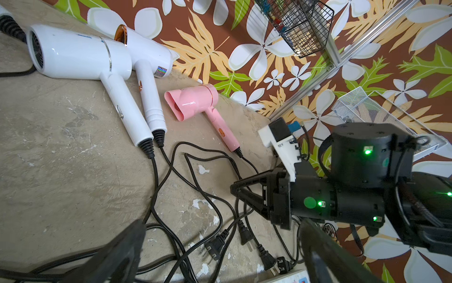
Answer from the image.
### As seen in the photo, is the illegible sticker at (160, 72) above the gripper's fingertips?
yes

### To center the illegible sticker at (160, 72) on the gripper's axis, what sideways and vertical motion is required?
155 mm to the left / 49 mm up

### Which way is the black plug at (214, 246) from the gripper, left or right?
left

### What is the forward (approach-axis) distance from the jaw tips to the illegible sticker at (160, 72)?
352 mm

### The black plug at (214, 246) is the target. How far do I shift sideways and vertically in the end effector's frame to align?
16 mm to the left / 170 mm down

